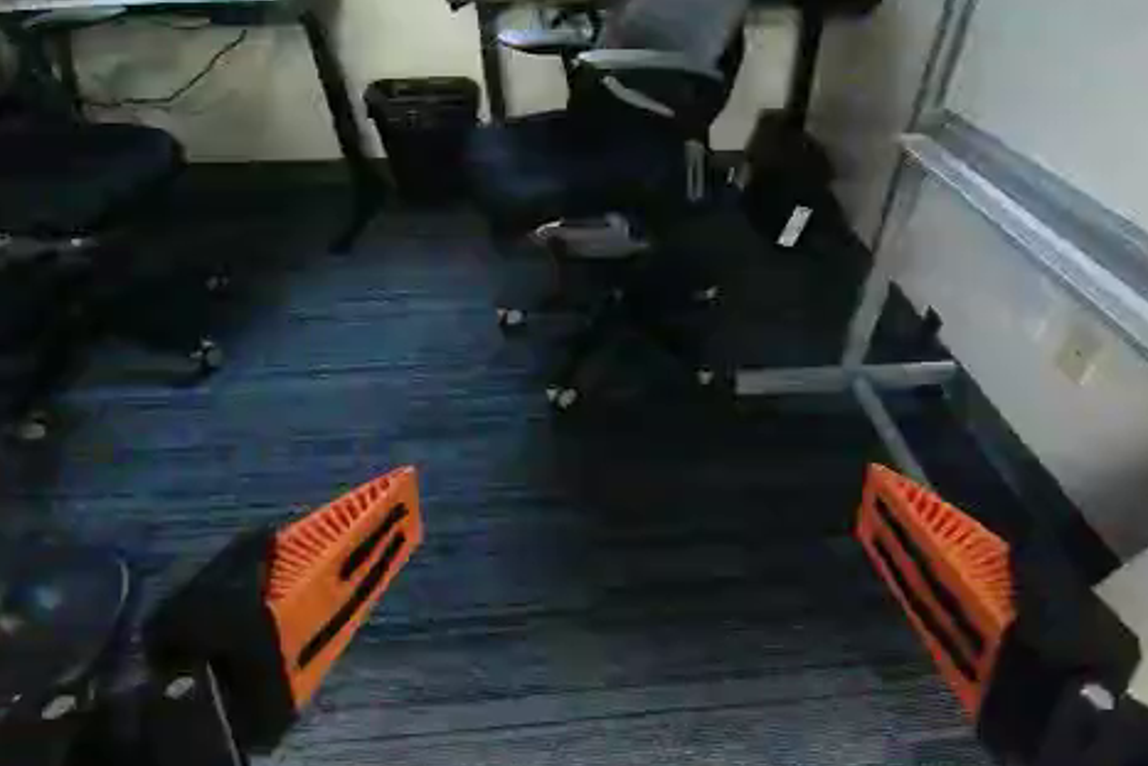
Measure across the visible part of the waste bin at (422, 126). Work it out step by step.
Real span ≈ 43.3 cm
Endpoints: (422, 80), (422, 203)
Span in pixels = 203 - 80 = 123 px
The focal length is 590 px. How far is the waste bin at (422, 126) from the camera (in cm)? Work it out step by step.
Distance = focal length · real span / span in pixels = 590 · 43.3 / 123 = 207.7 cm
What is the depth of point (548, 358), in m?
1.56
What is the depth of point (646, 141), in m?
1.30
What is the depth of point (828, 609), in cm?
103.9
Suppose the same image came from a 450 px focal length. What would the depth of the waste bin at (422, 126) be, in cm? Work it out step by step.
Distance = focal length · real span / span in pixels = 450 · 43.3 / 123 = 158.4 cm
